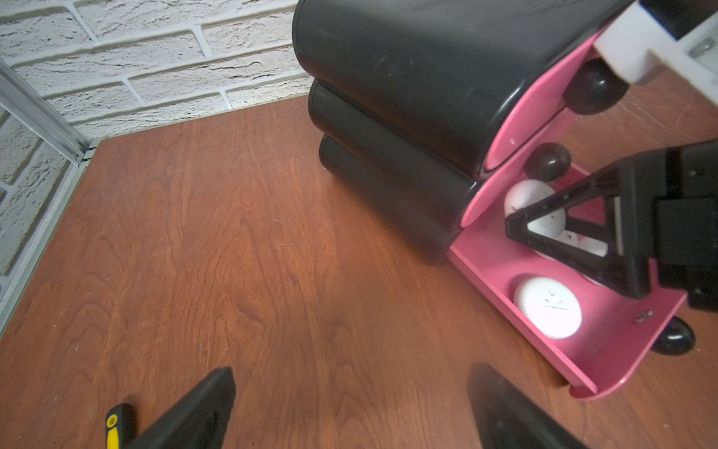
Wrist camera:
[request] The yellow-and-black screwdriver at (115,423): lateral and vertical shift needed to align the TCP? Answer in a sentence.
[reply] The planar move that aligns the end effector with the yellow-and-black screwdriver at (115,423) is 19.4 cm left and 13.6 cm down.
[request] Estimate how far from the lens the yellow-and-black screwdriver at (115,423) is. Answer in a sentence.
[reply] The distance from the camera to the yellow-and-black screwdriver at (115,423) is 20.4 cm.
[request] Distance from the jaw tips to the drawer at (388,96) along the approach axis? Answer in a sentence.
[reply] Only counting the approach direction, the drawer at (388,96) is forward of the fingertip plane by 12.4 cm.
[request] wrist cam: the drawer at (388,96) above or below the jaws' center line, how far
Answer in a sentence.
[reply] The up/down offset of the drawer at (388,96) from the tool axis, in the gripper's own frame, is 8.7 cm up.
